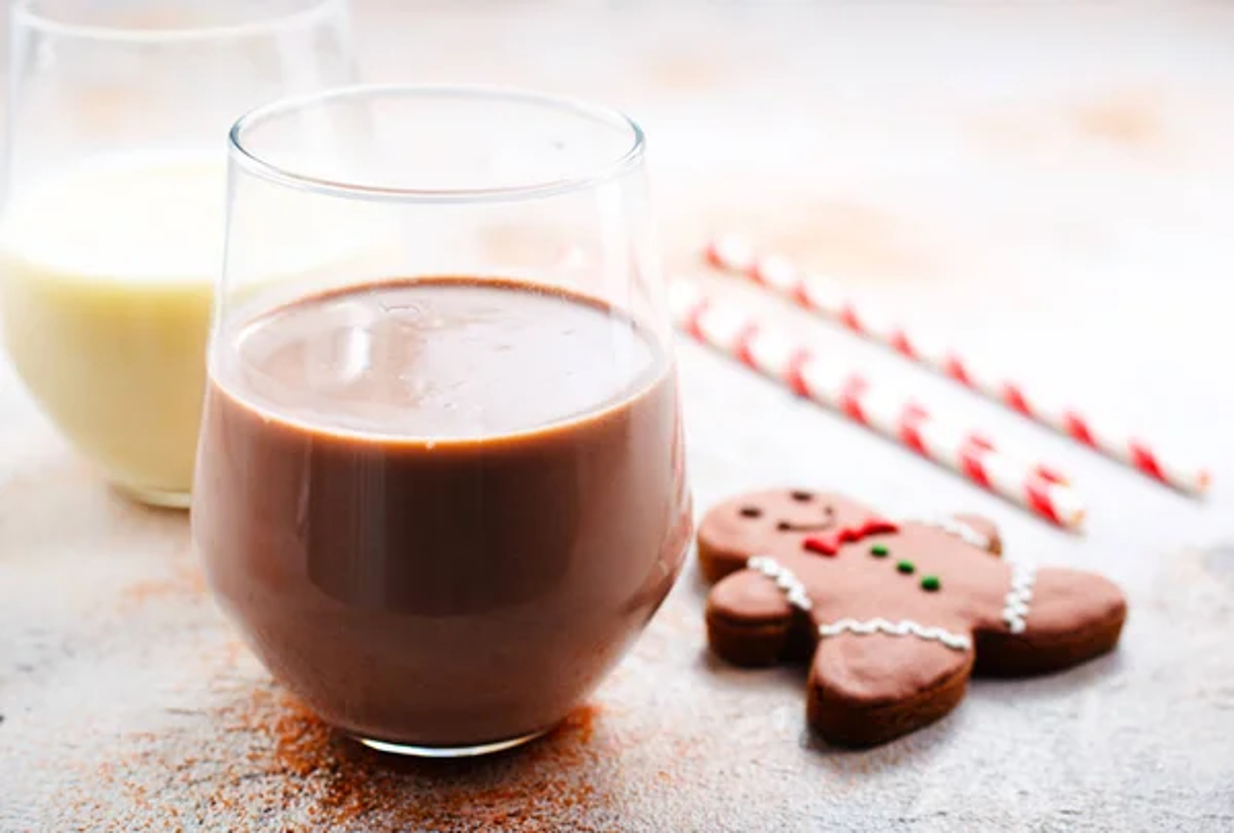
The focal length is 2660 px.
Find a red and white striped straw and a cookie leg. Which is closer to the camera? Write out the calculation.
Red and white striped straw: at (945, 360), depth ≈ 60.2 cm
Cookie leg: at (883, 685), depth ≈ 45.1 cm
Compare the depths: 45.1 < 60.2
Closer to the camera: cookie leg
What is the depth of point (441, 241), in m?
0.43
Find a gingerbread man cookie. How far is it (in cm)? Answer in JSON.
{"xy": [889, 605], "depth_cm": 47.0}
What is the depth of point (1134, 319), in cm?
63.5
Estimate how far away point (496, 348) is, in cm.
42.0
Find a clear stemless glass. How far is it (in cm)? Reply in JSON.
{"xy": [441, 414], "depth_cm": 40.6}
